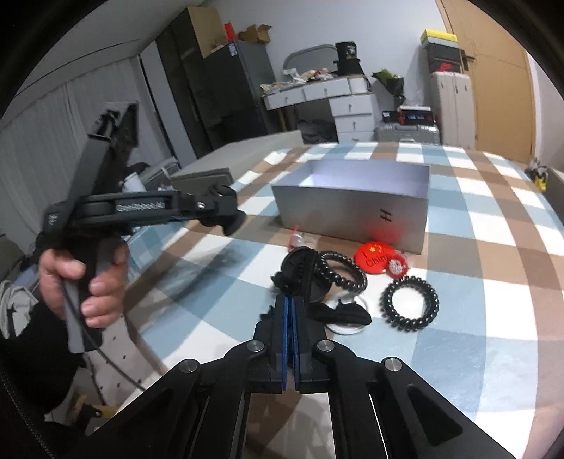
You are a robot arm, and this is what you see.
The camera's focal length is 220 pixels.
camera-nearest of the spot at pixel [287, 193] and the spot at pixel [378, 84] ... the spot at pixel [287, 193]
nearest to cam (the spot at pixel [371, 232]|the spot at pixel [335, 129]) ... the spot at pixel [371, 232]
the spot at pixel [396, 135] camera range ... 120 cm
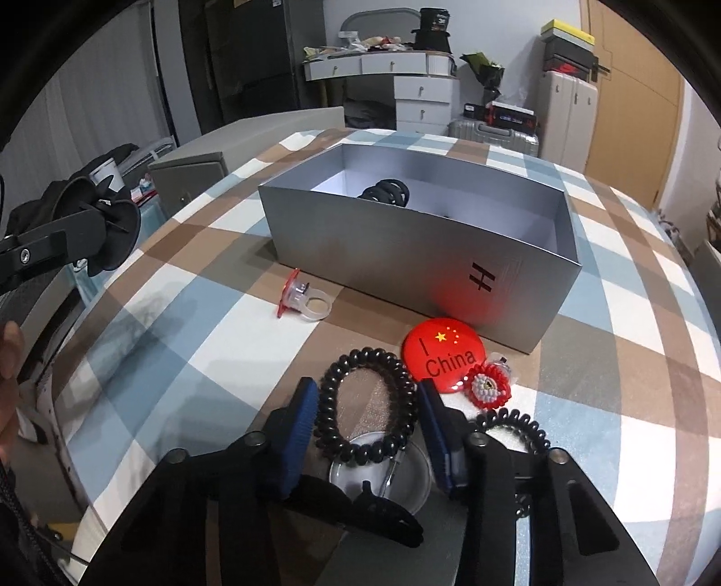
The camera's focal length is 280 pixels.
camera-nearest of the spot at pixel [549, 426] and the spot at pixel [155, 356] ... the spot at pixel [549, 426]
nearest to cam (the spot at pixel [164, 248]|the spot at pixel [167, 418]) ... the spot at pixel [167, 418]
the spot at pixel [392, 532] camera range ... 8 cm
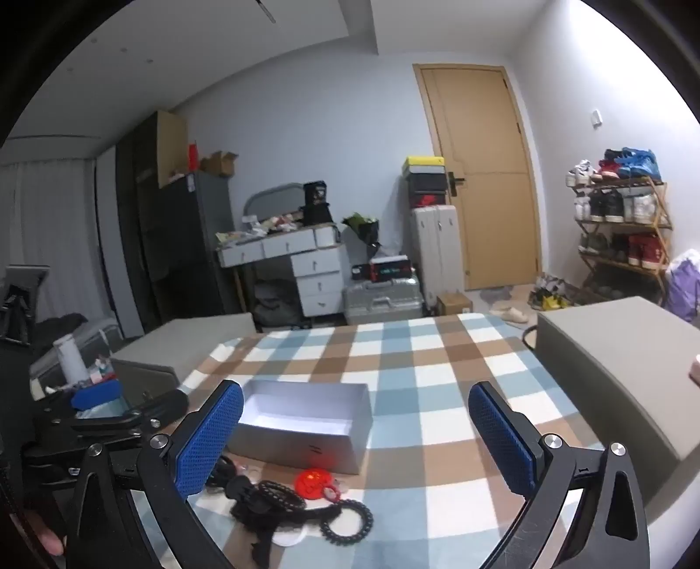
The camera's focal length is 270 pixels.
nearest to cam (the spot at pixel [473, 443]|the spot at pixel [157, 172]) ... the spot at pixel [473, 443]
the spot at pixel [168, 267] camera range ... 201 cm
